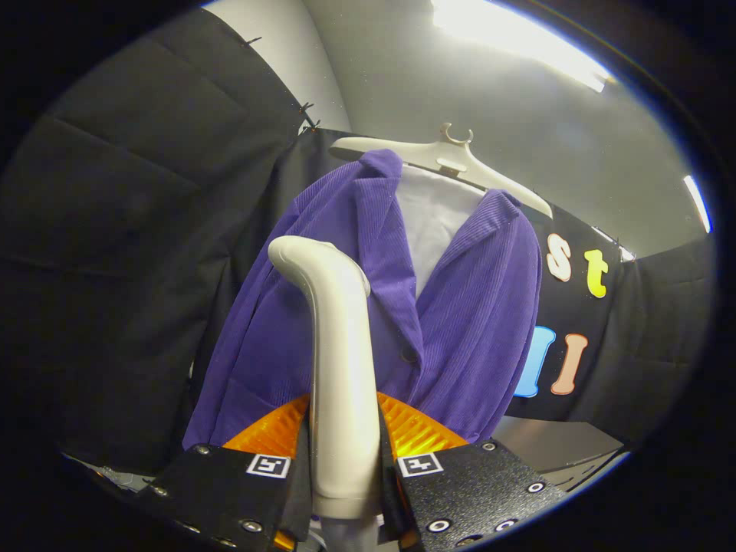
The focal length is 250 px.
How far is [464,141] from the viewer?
1.092ft

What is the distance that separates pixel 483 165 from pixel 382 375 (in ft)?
1.216

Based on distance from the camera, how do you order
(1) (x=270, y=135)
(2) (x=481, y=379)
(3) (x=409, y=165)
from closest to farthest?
1. (2) (x=481, y=379)
2. (3) (x=409, y=165)
3. (1) (x=270, y=135)

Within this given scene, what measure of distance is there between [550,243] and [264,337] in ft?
3.657

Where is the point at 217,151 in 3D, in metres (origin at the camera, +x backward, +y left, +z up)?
(-0.622, 0.481, 0.485)

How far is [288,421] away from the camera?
0.093 metres

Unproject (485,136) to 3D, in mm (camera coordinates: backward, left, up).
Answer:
(-2071, -1300, 1704)

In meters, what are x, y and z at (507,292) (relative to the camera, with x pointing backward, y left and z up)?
(-0.253, -0.159, -0.019)

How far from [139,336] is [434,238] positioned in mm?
831

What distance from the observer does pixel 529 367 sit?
691 millimetres

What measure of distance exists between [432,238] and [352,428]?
0.781 feet

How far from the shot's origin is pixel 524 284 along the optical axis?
0.851 feet

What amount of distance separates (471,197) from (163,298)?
818 millimetres

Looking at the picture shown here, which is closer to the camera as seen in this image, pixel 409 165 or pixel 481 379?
pixel 481 379

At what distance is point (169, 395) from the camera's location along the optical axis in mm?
564

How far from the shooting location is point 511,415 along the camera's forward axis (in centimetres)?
64.0

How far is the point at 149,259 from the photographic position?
52.3cm

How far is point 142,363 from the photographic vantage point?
50.0 cm

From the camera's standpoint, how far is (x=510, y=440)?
354 mm

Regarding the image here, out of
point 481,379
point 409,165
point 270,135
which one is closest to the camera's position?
point 481,379

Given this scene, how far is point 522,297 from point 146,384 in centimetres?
100.4

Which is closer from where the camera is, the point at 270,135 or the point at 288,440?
the point at 288,440

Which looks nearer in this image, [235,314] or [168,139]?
[235,314]
